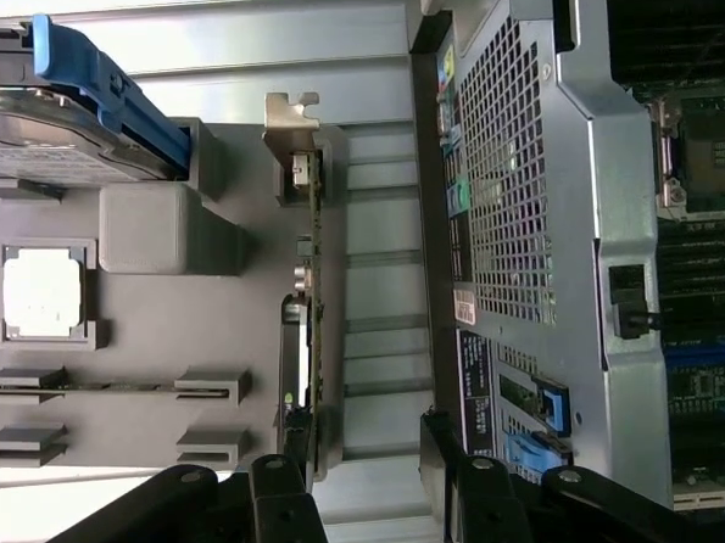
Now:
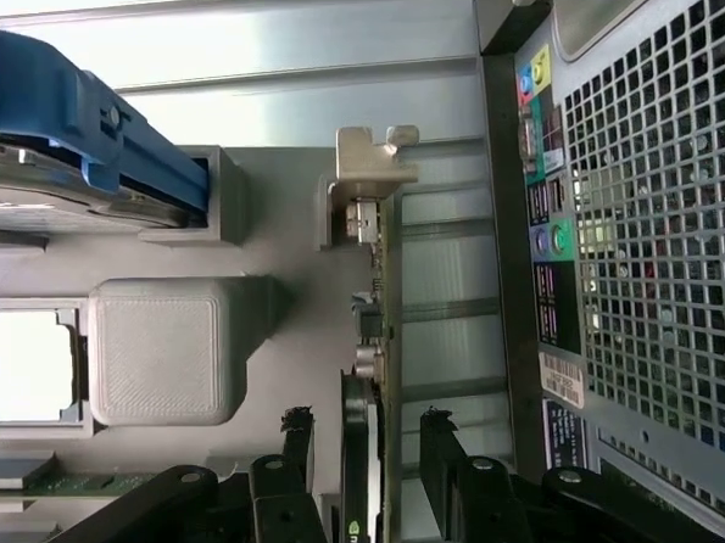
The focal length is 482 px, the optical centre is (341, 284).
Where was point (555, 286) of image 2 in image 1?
[459, 234]
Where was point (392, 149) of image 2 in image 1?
[301, 107]
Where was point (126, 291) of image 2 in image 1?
[123, 186]
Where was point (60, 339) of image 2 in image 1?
[71, 270]
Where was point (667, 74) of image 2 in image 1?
[500, 63]
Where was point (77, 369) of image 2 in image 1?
[84, 296]
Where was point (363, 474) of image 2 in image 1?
[296, 354]
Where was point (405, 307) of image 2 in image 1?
[349, 256]
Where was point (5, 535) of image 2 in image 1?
[23, 429]
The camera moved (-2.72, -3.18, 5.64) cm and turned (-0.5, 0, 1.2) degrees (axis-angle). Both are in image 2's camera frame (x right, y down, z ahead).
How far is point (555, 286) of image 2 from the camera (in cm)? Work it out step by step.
Same point in image 1: (459, 234)
Lens distortion: small
Corrected for the turn = (459, 234) rotated by (0.5, 0, -1.2) degrees = (458, 227)
Disparity in x = 458 - 555 = -97 px
Pixels from centre = 458 - 341 = 117 px
Depth = (focal length · move right - pixels from centre · move ahead) / disparity = (482 · (-2.72) - 117 · 5.64) / (-97) = (-1311.04 - 659.88) / (-97) = -1970.92 / (-97) = 20.3 cm
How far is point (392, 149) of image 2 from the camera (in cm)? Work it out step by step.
Same point in image 1: (301, 107)
Lens distortion: small
Corrected for the turn = (301, 107) rotated by (0.5, 0, -1.2) degrees = (297, 103)
Disparity in x = 297 - 392 = -95 px
Pixels from centre = 297 - 341 = -44 px
Depth = (focal length · move right - pixels from centre · move ahead) / disparity = (482 · (-2.72) - (-44) · 5.64) / (-95) = (-1311.04 - (-248.16)) / (-95) = -1062.88 / (-95) = 11.2 cm
